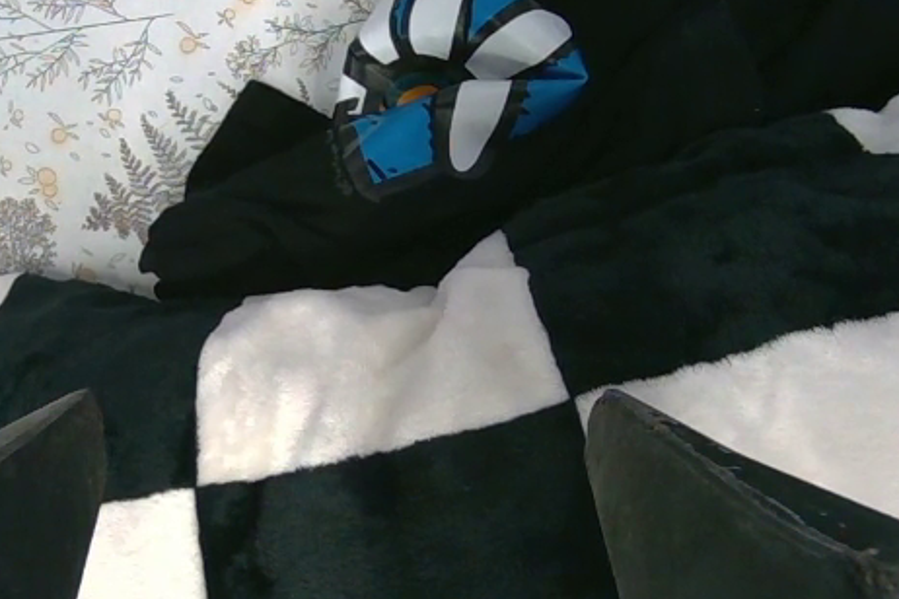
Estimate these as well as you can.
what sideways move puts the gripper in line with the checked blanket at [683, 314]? Right 11.2 cm
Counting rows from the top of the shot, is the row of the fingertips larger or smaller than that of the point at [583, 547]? Smaller
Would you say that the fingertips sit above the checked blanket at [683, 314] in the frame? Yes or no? No
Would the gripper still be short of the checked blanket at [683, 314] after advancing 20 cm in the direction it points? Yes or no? No
